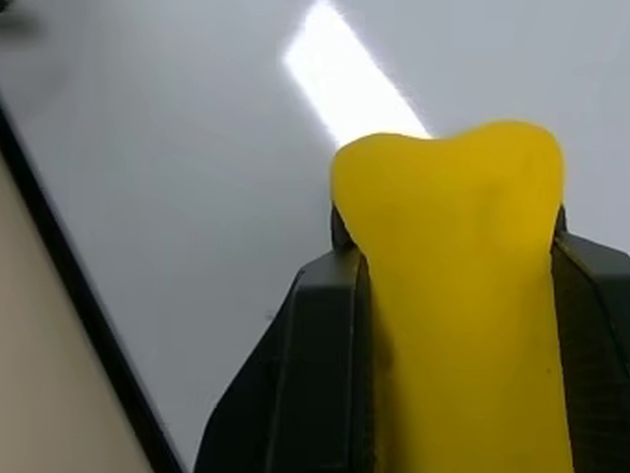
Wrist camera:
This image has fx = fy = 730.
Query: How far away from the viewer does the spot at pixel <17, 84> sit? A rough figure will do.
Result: Close to 14 centimetres.
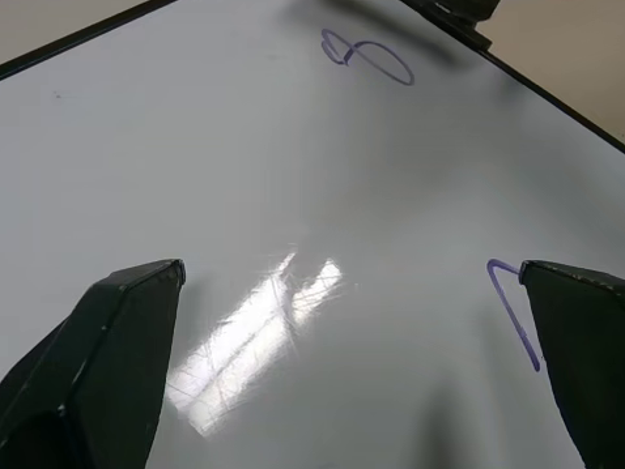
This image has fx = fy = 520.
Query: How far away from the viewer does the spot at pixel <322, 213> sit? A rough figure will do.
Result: Close to 14 centimetres.
